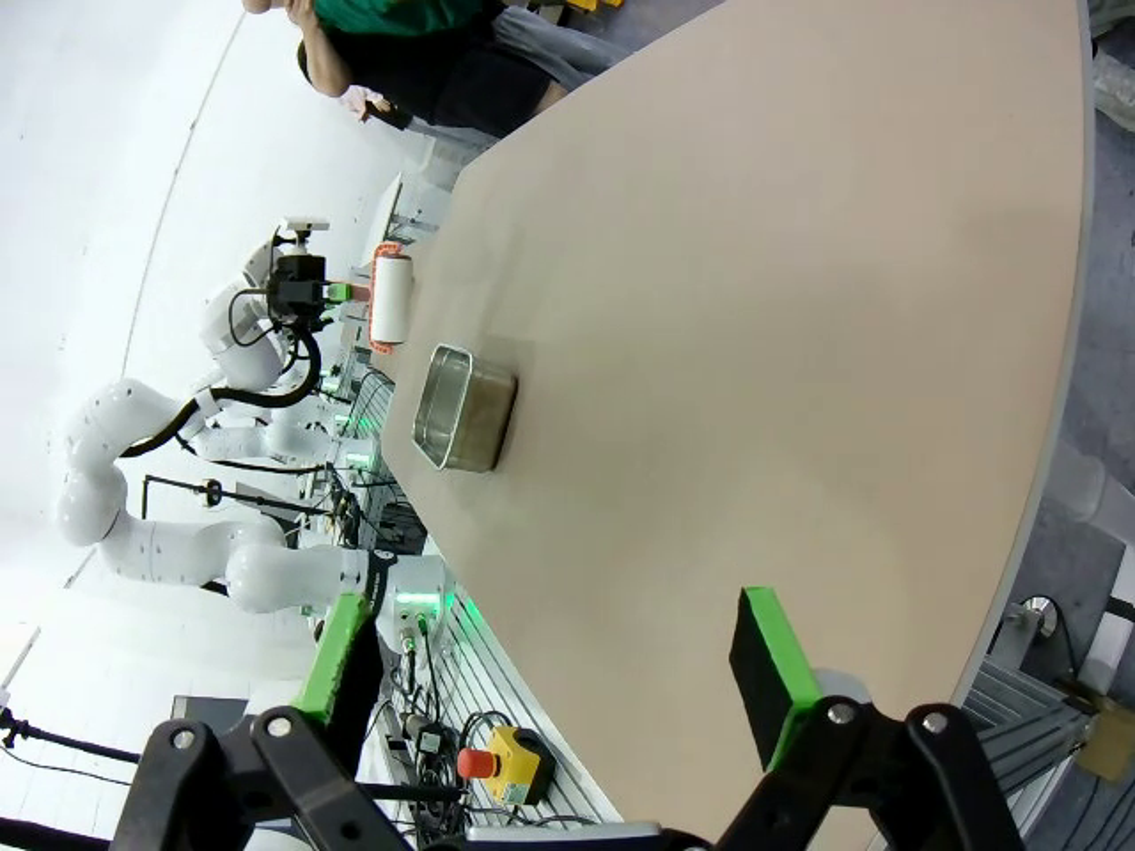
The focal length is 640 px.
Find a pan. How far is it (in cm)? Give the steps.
Location: (467, 410)
Opposite edges: (449, 469), (478, 357)
Size in the image = √((478 − 449)² + (469 − 357)²) = 116 px
True size ≈ 11.5 cm
Distance = focal length × true size / size in the image = 640 × 11.5 / 116 = 63.4 cm
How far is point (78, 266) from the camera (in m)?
3.57
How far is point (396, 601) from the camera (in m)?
1.10
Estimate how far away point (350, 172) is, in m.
4.43
